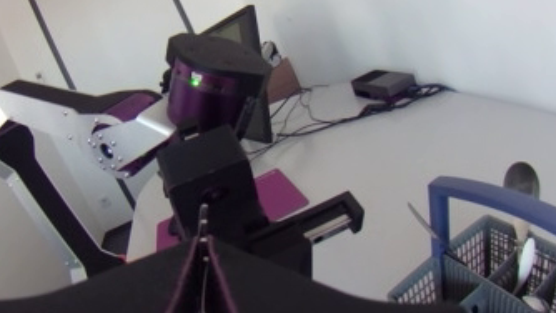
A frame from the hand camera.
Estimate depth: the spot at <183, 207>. Estimated at 192 mm.
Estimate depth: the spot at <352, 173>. Estimated at 837 mm.
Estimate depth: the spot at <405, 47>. Estimated at 1175 mm.
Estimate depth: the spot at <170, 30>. Estimated at 2693 mm.
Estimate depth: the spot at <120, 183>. Estimated at 2923 mm.
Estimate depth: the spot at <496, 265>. Estimated at 371 mm.
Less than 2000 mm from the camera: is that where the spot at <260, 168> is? Yep
